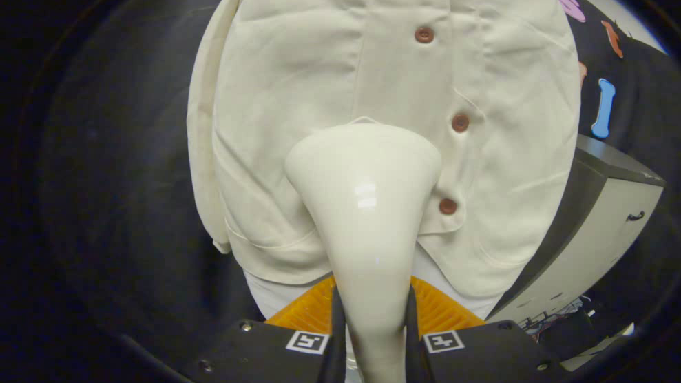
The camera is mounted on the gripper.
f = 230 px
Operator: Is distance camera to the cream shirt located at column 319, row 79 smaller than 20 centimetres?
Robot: Yes
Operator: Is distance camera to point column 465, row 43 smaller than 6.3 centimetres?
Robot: No
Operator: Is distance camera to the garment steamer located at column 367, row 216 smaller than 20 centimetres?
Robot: Yes
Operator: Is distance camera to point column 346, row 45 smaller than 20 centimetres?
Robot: Yes
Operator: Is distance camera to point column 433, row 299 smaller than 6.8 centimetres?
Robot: No
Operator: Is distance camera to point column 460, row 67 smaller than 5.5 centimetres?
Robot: No
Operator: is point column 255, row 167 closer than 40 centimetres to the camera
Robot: Yes
